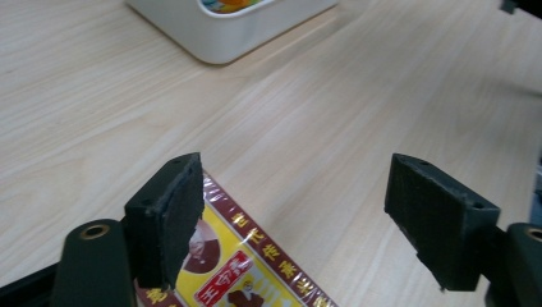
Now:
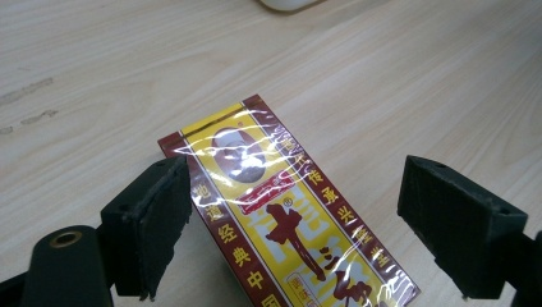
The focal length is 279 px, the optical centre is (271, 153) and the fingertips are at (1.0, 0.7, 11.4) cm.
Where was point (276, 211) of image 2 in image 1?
[238, 299]
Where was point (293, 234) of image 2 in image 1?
out of view
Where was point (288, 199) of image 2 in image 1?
[248, 282]
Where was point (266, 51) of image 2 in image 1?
[205, 109]
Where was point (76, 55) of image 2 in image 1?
out of view
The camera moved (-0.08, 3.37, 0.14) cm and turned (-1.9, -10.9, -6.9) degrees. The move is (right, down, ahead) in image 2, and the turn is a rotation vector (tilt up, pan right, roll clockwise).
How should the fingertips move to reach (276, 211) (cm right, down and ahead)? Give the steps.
Match in image 1: (238, 299)
Lens distortion: small
Without the rotation = (238, 299) rotated by (1.9, 10.9, 6.9) degrees = (275, 284)
Shift in y = 284 - 211 = 73 px
Pixels from centre = 284 - 153 = 131 px
Depth = (focal length × move down - pixels from centre × move ahead) / shift = (279 × 3.37 - 131 × 0.14) / 73 = (940.23 - 18.34) / 73 = 921.89 / 73 = 12.6 cm
Right of the camera = (x - centre x) × depth / focal length = (276 - 271) × 12.6 / 279 = 0.2 cm
Down from the camera = (y - centre y) × depth / focal length = (211 - 153) × 12.6 / 279 = 2.6 cm
Offset = (right, down, depth) - fingertips = (0.2, 2.6, 12.6) - (1.0, 0.7, 11.4) = (-0.8, 1.9, 1.2) cm
Between the fingers? no
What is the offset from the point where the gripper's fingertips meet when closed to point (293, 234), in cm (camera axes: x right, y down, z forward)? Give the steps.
Match in image 1: out of view, so can't triangulate
Estimated depth ≈ 11.9 cm
Right of the camera = (x - centre x) × depth / focal length = (293 - 271) × 11.9 / 279 = 0.9 cm
Down from the camera = (y - centre y) × depth / focal length = (234 - 153) × 11.9 / 279 = 3.5 cm
Offset = (right, down, depth) - fingertips = (0.9, 3.5, 11.9) - (1.0, 0.7, 11.4) = (-0.1, 2.8, 0.5) cm
Between the fingers? no
